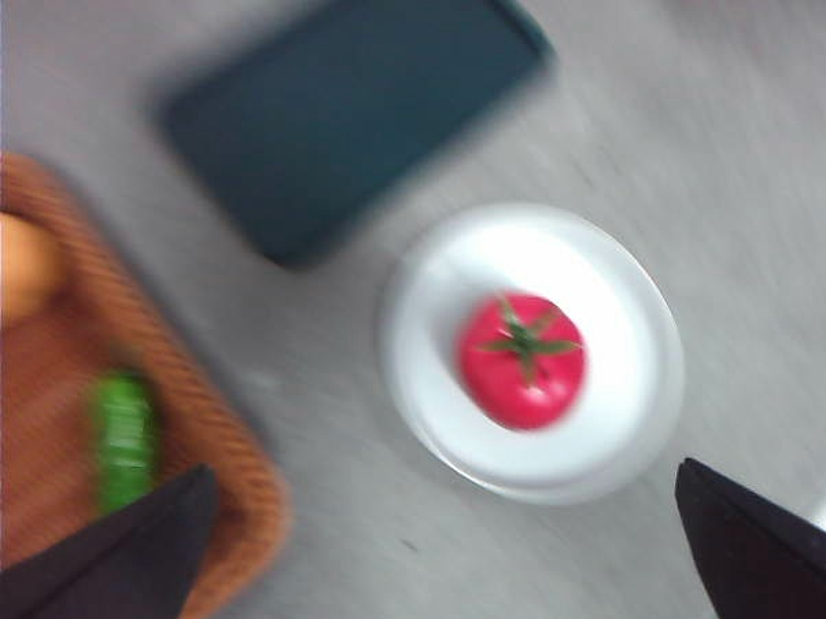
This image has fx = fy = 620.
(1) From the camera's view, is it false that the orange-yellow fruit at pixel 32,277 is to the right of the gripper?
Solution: yes
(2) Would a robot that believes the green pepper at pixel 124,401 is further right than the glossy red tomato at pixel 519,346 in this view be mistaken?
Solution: yes
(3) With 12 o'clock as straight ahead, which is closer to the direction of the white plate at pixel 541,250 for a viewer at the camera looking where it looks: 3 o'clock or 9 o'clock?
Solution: 3 o'clock
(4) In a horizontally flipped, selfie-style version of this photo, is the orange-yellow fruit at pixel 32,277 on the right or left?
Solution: right
